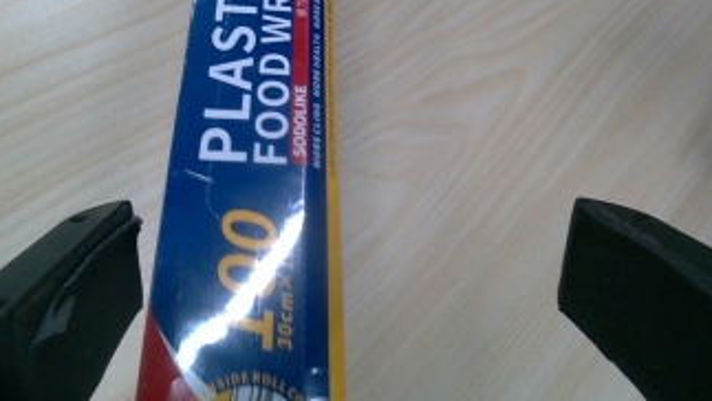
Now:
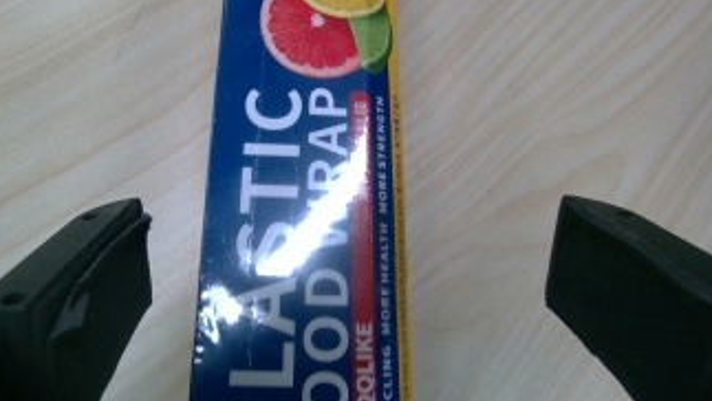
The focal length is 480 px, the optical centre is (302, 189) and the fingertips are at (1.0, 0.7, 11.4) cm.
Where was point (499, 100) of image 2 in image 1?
[423, 25]
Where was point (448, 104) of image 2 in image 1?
[383, 25]
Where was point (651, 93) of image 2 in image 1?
[546, 30]
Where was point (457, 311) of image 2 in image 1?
[389, 165]
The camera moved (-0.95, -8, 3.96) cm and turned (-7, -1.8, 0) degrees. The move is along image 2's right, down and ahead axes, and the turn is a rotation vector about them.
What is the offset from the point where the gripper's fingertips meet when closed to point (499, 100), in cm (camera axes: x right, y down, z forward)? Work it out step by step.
Match in image 1: (423, 25)
Lens distortion: small
Corrected for the turn = (423, 25) rotated by (7, 1.8, 0) degrees = (446, -46)
Disparity in y = -46 - 100 = -146 px
Pixels from centre = -46 - 189 = -235 px
Depth = (focal length × move down - pixels from centre × move ahead) / disparity = (480 × (-8) - (-235) × 3.96) / (-146) = (-3840 - (-930.6)) / (-146) = -2909.4 / (-146) = 19.9 cm
Right of the camera = (x - centre x) × depth / focal length = (499 - 302) × 19.9 / 480 = 8.2 cm
Down from the camera = (y - centre y) × depth / focal length = (100 - 189) × 19.9 / 480 = -3.7 cm
From the fingertips = (right, down, depth) - fingertips = (8.2, -3.7, 19.9) - (1.0, 0.7, 11.4) = (7.2, -4.4, 8.5) cm
Between the fingers? no
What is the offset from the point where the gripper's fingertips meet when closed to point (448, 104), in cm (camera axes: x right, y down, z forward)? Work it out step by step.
Match in image 1: (383, 25)
Lens distortion: small
Corrected for the turn = (383, 25) rotated by (7, 1.8, 0) degrees = (403, -45)
Disparity in y = -45 - 104 = -149 px
Pixels from centre = -45 - 189 = -234 px
Depth = (focal length × move down - pixels from centre × move ahead) / disparity = (480 × (-8) - (-234) × 3.96) / (-149) = (-3840 - (-926.64)) / (-149) = -2913.36 / (-149) = 19.6 cm
Right of the camera = (x - centre x) × depth / focal length = (448 - 302) × 19.6 / 480 = 6.0 cm
Down from the camera = (y - centre y) × depth / focal length = (104 - 189) × 19.6 / 480 = -3.5 cm
From the fingertips = (right, down, depth) - fingertips = (6.0, -3.5, 19.6) - (1.0, 0.7, 11.4) = (5.0, -4.2, 8.2) cm
Between the fingers? no
